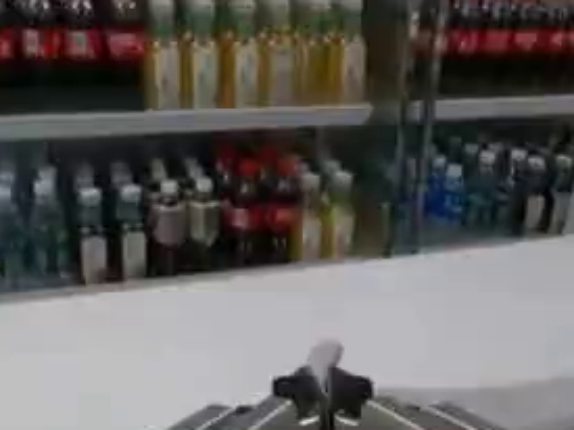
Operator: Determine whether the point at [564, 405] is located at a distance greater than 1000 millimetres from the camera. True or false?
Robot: False.
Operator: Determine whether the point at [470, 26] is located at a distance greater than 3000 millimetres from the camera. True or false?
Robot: False.
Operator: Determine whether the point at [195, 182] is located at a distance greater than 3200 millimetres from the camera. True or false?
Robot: False.
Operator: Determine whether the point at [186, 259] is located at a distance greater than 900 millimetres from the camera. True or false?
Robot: True.
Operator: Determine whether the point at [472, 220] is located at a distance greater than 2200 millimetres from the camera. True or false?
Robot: False.
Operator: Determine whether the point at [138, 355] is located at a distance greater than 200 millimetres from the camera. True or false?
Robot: True.
